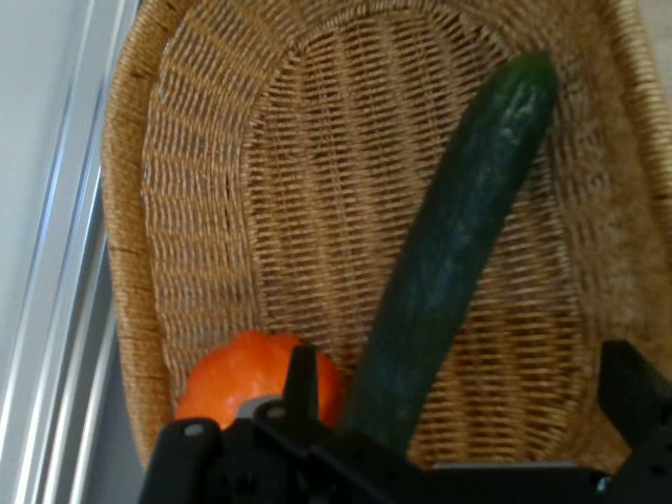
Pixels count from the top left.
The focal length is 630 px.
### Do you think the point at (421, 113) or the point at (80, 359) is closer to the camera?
point at (421, 113)

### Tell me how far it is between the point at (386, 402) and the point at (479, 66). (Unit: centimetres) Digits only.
17.7

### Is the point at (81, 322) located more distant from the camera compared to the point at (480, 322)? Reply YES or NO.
YES

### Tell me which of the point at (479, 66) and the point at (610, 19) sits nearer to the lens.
point at (610, 19)

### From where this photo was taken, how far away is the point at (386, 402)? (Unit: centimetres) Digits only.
28.2

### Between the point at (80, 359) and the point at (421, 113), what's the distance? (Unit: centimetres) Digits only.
27.3

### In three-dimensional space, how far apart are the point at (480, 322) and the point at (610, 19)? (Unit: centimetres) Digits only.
14.8

